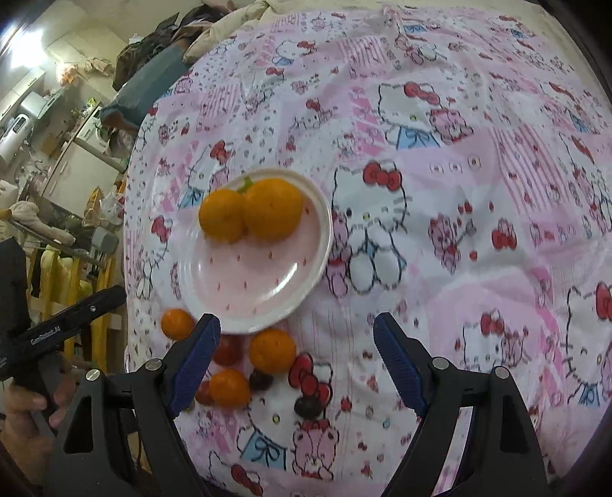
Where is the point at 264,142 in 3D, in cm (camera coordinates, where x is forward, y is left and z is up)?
(30.6, 4.6, 15.8)

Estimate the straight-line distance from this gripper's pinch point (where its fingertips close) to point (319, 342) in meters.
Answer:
0.09

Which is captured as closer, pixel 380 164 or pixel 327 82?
pixel 380 164

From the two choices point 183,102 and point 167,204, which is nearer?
point 167,204

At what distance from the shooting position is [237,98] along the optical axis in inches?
15.81

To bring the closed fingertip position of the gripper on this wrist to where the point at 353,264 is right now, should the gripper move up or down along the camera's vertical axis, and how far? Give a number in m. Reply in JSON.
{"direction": "up", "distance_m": 0.028}

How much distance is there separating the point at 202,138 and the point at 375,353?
0.45m

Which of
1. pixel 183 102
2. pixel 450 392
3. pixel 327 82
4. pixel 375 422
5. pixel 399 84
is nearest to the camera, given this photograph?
pixel 450 392

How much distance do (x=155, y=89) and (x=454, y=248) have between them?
0.71 m

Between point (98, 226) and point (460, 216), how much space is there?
89.20 inches

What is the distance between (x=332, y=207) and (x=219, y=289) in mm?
160

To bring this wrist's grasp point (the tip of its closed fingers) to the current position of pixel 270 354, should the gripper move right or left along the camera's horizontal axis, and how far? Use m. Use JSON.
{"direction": "left", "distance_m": 0.024}

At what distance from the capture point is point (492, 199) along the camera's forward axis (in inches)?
6.43

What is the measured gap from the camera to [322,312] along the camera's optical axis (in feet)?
0.69

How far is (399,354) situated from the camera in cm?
8.0

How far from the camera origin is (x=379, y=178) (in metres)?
0.22

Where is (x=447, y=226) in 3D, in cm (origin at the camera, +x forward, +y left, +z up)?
(17.9, -13.5, 2.5)

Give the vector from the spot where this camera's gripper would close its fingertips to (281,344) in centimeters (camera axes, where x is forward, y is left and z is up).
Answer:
(6.9, 1.4, -4.2)

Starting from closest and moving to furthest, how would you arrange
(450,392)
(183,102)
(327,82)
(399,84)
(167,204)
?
(450,392) → (399,84) → (327,82) → (167,204) → (183,102)

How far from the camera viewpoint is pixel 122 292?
0.563 feet

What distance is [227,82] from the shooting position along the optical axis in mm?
421

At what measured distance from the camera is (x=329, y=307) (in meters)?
0.21

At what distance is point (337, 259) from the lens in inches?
8.66

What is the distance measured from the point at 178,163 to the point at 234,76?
0.857 ft

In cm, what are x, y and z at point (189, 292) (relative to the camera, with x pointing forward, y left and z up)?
(25.7, 12.6, -4.5)

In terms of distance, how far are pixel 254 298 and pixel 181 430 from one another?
20.5 centimetres

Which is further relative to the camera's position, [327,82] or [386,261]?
[327,82]
